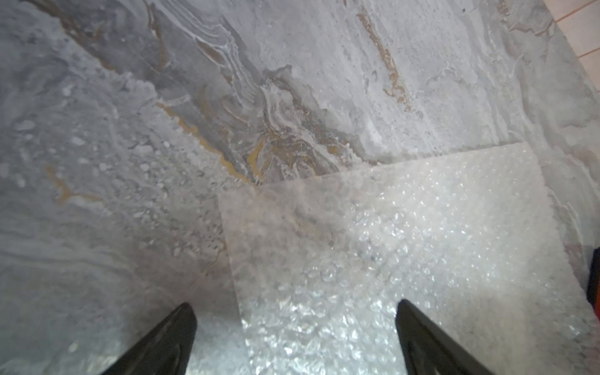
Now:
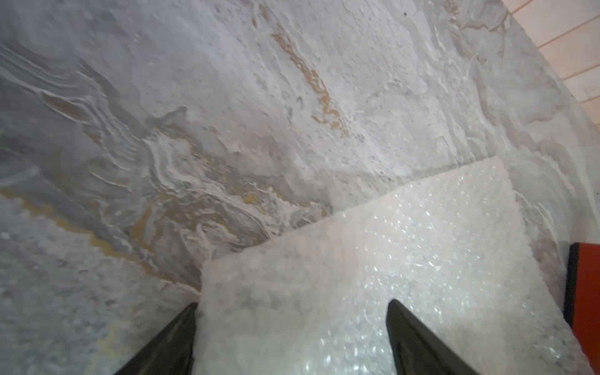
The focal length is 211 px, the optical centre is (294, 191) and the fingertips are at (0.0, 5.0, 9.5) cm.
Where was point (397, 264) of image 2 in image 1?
[431, 227]
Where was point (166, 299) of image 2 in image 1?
[267, 218]
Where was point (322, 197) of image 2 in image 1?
[387, 160]
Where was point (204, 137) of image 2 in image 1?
[302, 92]
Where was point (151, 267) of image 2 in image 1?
[259, 191]
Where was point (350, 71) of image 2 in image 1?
[416, 55]
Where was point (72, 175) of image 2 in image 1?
[211, 106]
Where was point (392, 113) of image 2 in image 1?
[446, 97]
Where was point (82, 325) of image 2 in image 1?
[211, 226]
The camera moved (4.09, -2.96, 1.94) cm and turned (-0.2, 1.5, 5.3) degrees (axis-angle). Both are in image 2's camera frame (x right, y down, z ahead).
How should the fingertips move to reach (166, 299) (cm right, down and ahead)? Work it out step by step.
Match in image 1: (267, 218)
Lens distortion: small
With the camera's turn undone = (267, 218) rotated by (0.2, -1.5, -5.3) degrees = (264, 220)
Disparity in x = 264 - 166 = 98 px
Pixels from centre = 264 - 294 = -30 px
Depth = (focal length * move right - pixels from centre * move ahead) / disparity = (211 * 4.09 - (-30) * 1.94) / 98 = (862.99 - (-58.2)) / 98 = 921.19 / 98 = 9.4 cm
Right of the camera: about -5.7 cm
Down from the camera: about 4.5 cm
Offset = (right, down, depth) - fingertips = (-5.7, 4.5, 9.4) - (0.0, 5.0, 9.5) = (-5.7, -0.5, -0.1) cm
Would the fingertips close on that exact spot? no
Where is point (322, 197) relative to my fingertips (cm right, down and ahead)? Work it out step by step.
Match in image 1: (387, 160)
Lens distortion: small
With the camera's turn undone = (387, 160) rotated by (0.2, -1.5, -5.3) degrees = (377, 151)
Disparity in x = 377 - 322 = 55 px
Pixels from centre = 377 - 294 = 83 px
Depth = (focal length * move right - pixels from centre * move ahead) / disparity = (211 * 4.09 - 83 * 1.94) / 55 = (862.99 - 161.02) / 55 = 701.97 / 55 = 12.8 cm
Right of the camera = (x - centre x) * depth / focal length = (322 - 294) * 12.8 / 211 = 1.7 cm
Down from the camera = (y - centre y) * depth / focal length = (197 - 191) * 12.8 / 211 = 0.4 cm
Offset = (right, down, depth) - fingertips = (1.7, 0.4, 12.8) - (0.0, 5.0, 9.5) = (1.7, -4.6, 3.3) cm
Would the fingertips close on that exact spot? no
